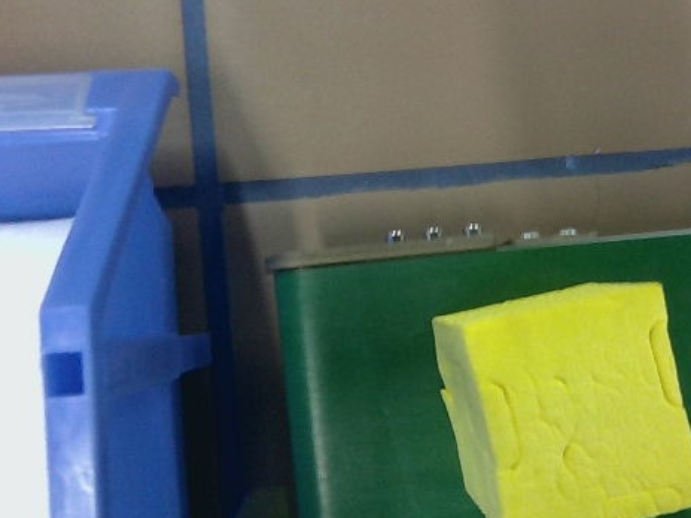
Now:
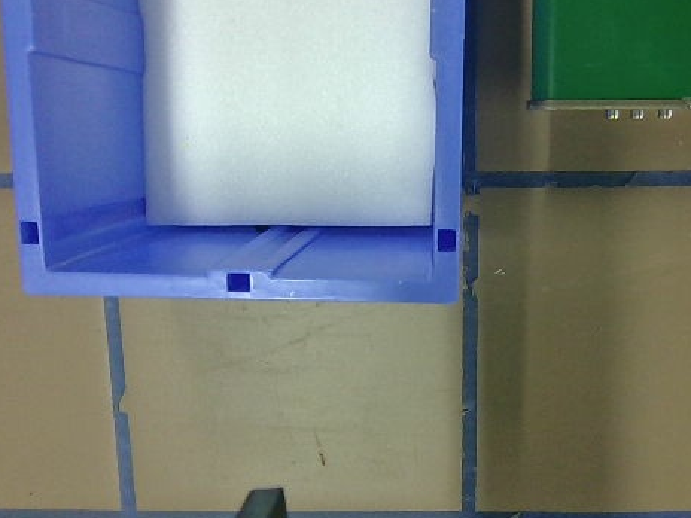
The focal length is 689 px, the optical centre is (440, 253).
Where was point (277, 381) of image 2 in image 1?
out of view
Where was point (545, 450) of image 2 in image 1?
out of view
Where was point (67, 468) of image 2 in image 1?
out of view
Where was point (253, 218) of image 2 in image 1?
out of view
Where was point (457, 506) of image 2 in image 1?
out of view
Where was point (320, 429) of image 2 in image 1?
out of view
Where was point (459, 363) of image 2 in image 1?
out of view
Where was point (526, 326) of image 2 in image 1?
out of view
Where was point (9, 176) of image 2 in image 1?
out of view
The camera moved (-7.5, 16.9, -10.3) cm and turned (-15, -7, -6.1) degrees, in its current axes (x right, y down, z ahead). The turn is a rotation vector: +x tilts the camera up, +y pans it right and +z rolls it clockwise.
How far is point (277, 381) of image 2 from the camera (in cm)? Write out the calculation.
Same point in image 1: out of view, so can't triangulate
Depth by eye: about 47.6 cm
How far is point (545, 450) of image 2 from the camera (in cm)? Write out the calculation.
Same point in image 1: out of view, so can't triangulate
Depth by eye: about 48.1 cm
